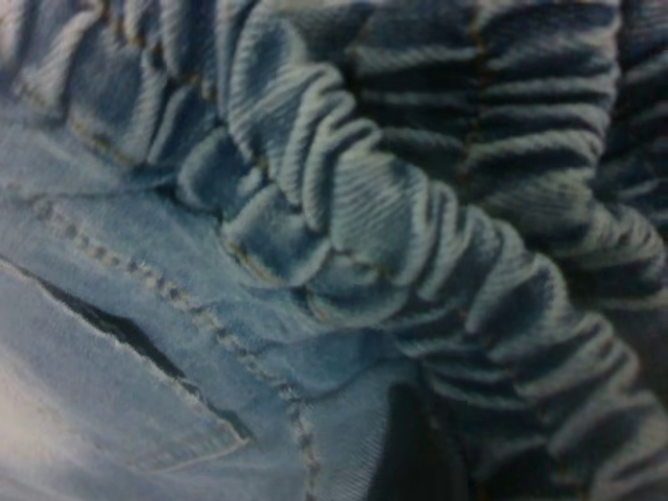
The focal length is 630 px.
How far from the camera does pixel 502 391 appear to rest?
103mm
